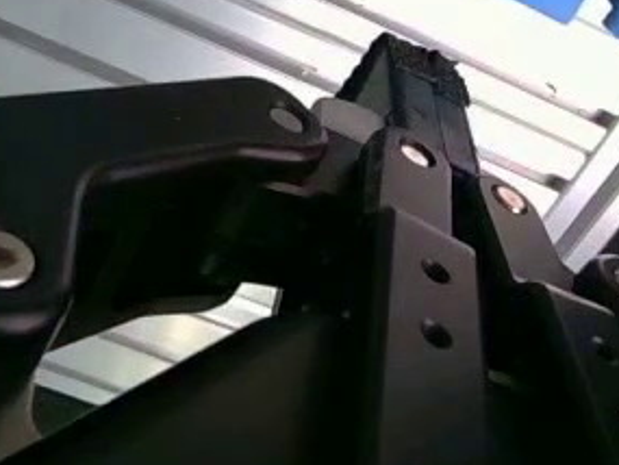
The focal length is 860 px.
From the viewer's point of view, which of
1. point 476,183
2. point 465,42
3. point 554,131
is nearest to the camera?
point 476,183

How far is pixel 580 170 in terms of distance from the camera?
400 millimetres

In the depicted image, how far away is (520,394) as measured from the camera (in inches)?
3.88

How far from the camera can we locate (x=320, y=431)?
0.268ft

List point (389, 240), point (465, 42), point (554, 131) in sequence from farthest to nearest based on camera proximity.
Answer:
point (554, 131)
point (465, 42)
point (389, 240)

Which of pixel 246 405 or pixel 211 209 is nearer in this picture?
pixel 246 405

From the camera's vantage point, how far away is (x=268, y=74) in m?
0.38

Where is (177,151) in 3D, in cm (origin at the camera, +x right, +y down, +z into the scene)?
(-1.5, -0.9, 9.9)

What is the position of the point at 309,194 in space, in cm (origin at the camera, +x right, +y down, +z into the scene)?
(0.0, -0.5, 11.2)

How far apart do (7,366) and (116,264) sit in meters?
0.03

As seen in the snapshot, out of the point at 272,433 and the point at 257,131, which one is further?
the point at 257,131

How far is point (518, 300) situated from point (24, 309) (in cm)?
6.0

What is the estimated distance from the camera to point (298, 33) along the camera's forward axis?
0.37 meters

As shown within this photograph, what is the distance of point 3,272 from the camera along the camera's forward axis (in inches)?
2.94

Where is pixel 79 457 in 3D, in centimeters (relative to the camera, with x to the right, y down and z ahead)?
(-1.8, 1.7, 6.9)

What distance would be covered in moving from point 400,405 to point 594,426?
2.3 centimetres

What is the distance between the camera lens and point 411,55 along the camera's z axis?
6.56 inches

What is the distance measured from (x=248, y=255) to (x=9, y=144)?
36 millimetres

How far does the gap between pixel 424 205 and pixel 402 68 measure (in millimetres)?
52

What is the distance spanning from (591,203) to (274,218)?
33.1 cm

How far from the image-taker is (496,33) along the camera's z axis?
36.1 centimetres

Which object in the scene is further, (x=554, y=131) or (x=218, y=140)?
(x=554, y=131)

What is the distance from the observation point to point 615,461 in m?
0.08
